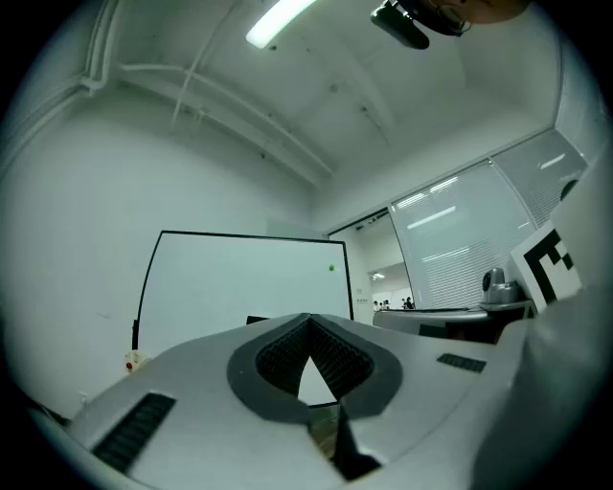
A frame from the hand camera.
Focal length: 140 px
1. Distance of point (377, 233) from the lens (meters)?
3.147 meters
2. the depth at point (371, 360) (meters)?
0.052 meters
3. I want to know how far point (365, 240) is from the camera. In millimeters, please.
3343 millimeters
